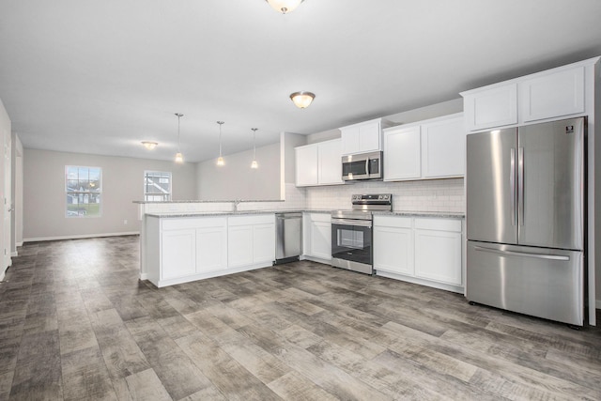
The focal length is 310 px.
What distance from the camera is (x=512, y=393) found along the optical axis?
1.77 meters

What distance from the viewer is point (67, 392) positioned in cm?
179

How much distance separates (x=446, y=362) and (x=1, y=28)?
422 centimetres

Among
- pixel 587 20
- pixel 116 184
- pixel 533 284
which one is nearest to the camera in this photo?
pixel 587 20

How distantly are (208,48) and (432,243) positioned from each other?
332 cm

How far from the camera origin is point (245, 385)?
1.85 m

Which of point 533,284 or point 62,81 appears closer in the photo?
point 533,284

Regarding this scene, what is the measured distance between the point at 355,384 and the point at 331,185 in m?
4.17

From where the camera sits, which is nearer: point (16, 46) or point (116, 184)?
point (16, 46)

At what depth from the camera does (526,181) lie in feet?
9.45

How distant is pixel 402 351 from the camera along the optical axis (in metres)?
2.25

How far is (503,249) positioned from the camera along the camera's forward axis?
9.96 feet

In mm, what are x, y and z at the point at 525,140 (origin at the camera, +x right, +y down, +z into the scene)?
(2132, -570, 2902)

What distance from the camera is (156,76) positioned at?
3.44 metres

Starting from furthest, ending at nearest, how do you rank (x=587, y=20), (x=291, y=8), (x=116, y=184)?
1. (x=116, y=184)
2. (x=587, y=20)
3. (x=291, y=8)

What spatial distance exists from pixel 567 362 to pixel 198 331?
2752 millimetres

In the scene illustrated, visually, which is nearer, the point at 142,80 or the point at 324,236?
the point at 142,80

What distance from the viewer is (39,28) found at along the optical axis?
2.47 meters

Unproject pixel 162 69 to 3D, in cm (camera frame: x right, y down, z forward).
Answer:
(-147, -139, 326)

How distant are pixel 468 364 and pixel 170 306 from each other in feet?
9.02

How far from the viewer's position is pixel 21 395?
1.75m

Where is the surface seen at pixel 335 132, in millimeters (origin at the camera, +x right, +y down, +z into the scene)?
(676, -1298, 5879)

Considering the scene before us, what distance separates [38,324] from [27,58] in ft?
8.30
